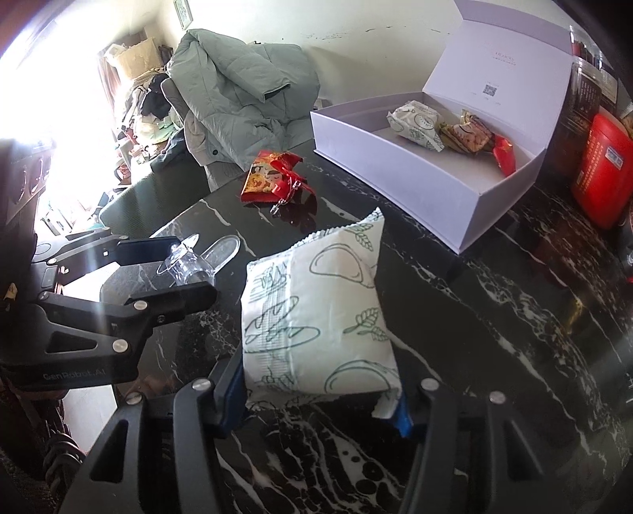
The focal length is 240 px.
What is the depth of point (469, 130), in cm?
21.6
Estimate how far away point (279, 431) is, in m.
0.121
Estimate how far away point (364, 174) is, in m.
0.233
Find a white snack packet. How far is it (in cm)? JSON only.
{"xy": [315, 341], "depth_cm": 8.1}
